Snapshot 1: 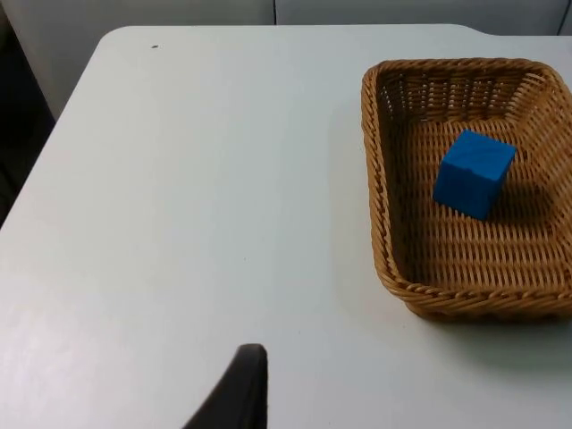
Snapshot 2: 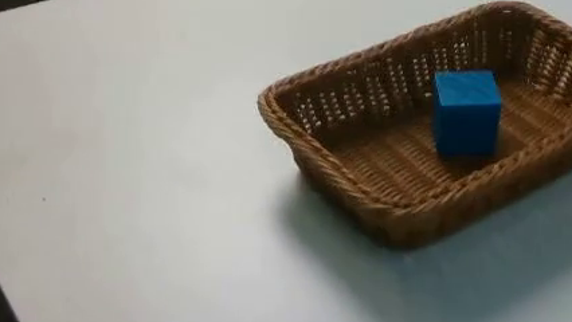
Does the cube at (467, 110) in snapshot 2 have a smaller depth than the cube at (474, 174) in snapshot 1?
no
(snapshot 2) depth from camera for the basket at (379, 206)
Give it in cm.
54.6 centimeters
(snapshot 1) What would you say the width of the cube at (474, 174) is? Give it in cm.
5.4 centimeters
